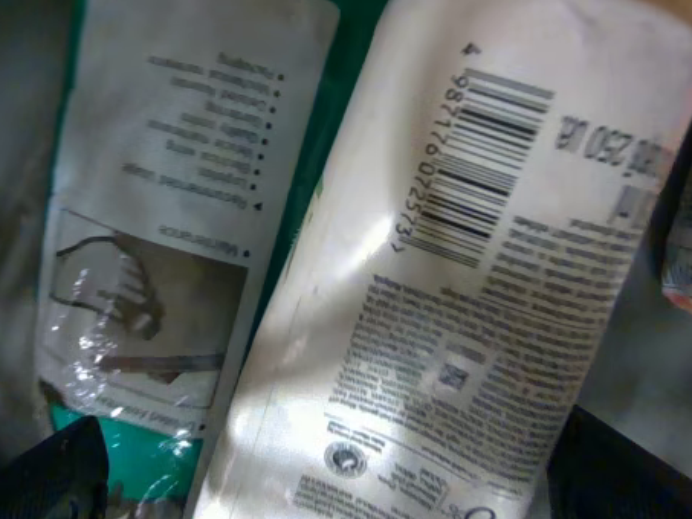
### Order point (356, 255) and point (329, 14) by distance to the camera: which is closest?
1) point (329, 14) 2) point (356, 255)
2

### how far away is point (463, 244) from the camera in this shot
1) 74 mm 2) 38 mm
1

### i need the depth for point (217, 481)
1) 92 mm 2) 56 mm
1

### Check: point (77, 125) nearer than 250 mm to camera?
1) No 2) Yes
2

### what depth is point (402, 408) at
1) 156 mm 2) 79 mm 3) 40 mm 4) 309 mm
2

